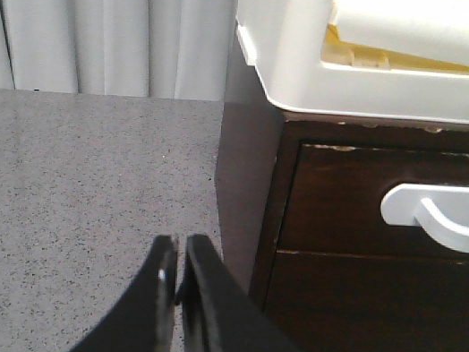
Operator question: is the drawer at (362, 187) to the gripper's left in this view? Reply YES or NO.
NO
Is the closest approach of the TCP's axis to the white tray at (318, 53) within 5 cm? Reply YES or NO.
NO
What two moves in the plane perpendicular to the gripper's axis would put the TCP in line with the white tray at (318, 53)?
7.7 cm to the right; 3.2 cm up
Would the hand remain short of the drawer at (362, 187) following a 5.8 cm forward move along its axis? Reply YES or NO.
YES
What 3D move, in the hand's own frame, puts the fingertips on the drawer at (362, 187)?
11.1 cm to the right; 4.9 cm down; 14.3 cm forward
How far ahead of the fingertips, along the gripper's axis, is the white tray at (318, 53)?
14.8 cm
